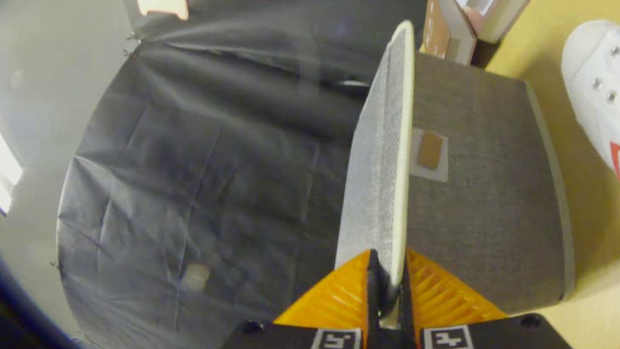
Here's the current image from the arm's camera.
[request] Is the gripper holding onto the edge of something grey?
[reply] Yes, its fingers are closed on the pale edge of a grey fabric-like item.
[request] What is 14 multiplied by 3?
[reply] It's 42.
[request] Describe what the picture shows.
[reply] A gripper with orange fingers pinches the pale edge of a grey fabric-like item, with a dark wrinkled sheet on one side and part of a white shoe on the other.
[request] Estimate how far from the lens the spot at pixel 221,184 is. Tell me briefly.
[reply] The spot at pixel 221,184 appears at a camera distance of 92.8 cm.
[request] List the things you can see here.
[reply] There is a grey fabric-like item with pale edging and a small brown patch, a large dark wrinkled sheet, part of a white shoe, some box-like items and orange gripper fingers.
